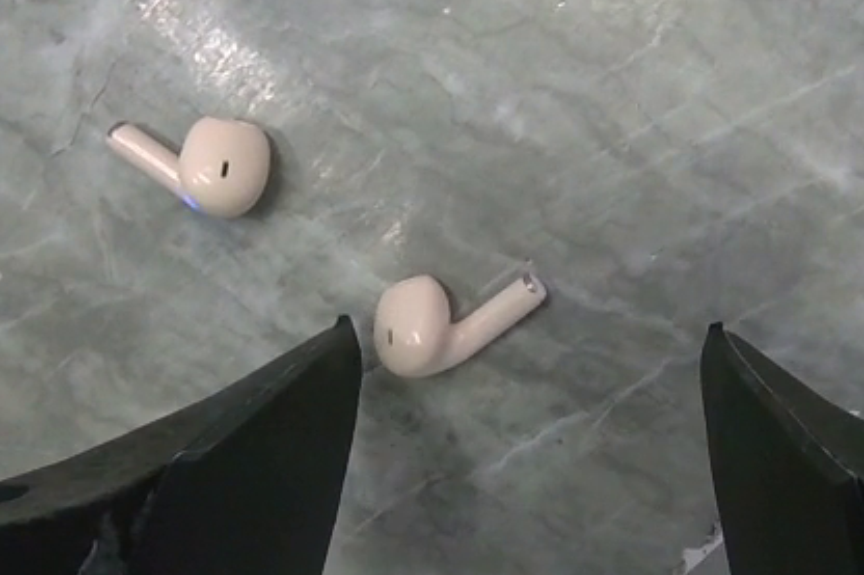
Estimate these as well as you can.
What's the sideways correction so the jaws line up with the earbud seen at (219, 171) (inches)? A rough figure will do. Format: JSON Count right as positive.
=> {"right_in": -2}
